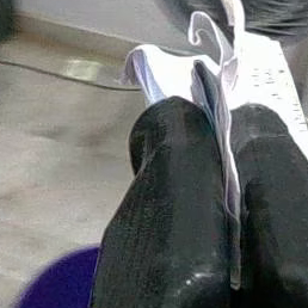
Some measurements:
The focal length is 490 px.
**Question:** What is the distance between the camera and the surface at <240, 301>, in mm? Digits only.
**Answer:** 67

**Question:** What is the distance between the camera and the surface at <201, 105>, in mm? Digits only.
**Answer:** 88

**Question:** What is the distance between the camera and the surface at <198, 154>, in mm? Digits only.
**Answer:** 71

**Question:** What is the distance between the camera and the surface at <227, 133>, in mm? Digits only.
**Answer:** 76

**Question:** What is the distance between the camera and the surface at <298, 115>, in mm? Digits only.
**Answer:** 123

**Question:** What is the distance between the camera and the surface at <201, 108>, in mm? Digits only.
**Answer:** 87

